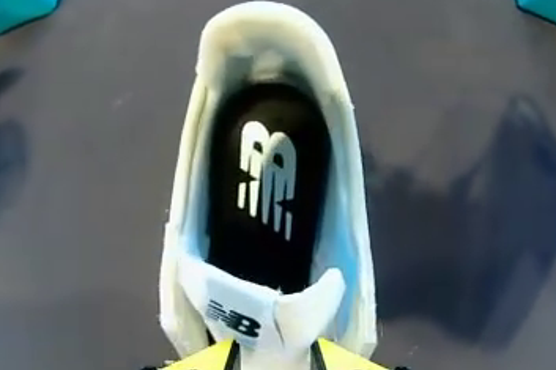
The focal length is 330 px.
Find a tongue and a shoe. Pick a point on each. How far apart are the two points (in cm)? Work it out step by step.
Tongue: pixel (266, 320), depth ~ 10.7 cm
Shoe: pixel (235, 287), depth ~ 10.4 cm
Difference in the image plane ~ 1.6 cm
Depth difference = 10.7 - 10.4 = 0.3 cm
Straight-line distance = sqrt(difference in the image plane**2 + depth difference**2) = sqrt(1.6**2 + 0.3**2) = 1.6 cm
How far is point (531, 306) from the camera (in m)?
0.212
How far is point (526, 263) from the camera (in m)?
0.209
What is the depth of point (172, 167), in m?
0.211
